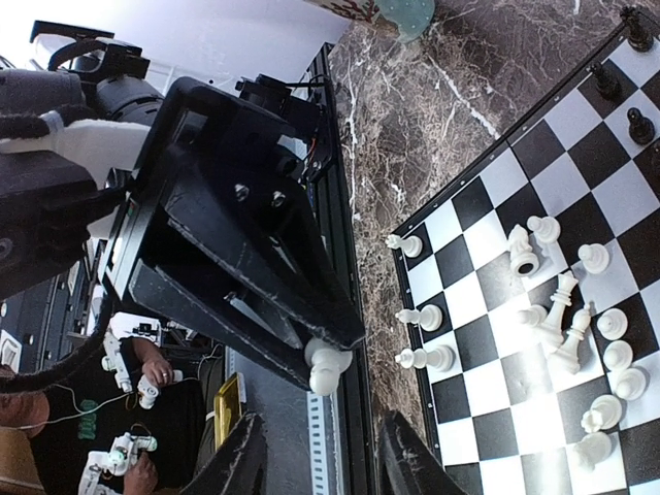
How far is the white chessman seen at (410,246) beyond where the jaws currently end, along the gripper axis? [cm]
Roughly 19.2 centimetres
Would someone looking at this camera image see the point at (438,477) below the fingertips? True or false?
True
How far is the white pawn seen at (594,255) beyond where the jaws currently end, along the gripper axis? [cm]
Roughly 7.0 centimetres
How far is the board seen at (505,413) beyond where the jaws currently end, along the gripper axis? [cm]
Roughly 5.8 centimetres
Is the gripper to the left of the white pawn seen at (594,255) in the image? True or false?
True
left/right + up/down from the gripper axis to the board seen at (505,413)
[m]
Right by 0.113 metres and down by 0.081 metres
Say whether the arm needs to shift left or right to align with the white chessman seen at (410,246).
Right
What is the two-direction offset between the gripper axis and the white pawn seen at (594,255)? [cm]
Right by 14.3 centimetres and up by 2.1 centimetres
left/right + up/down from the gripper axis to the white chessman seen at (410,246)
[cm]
Right by 7.2 centimetres and down by 3.3 centimetres
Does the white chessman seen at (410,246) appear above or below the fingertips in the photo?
Above
